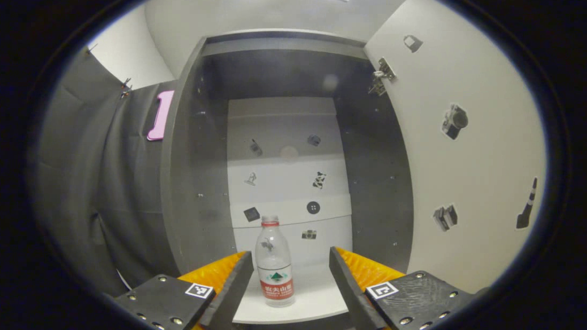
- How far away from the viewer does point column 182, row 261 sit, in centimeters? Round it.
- Approximately 15 cm
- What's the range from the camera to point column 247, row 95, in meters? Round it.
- Approximately 0.52 m
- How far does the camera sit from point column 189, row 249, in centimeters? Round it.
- Approximately 18 cm
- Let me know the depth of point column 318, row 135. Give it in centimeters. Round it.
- Approximately 56 cm
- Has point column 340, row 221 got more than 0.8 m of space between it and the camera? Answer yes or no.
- No
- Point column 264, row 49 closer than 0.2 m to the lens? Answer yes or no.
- No
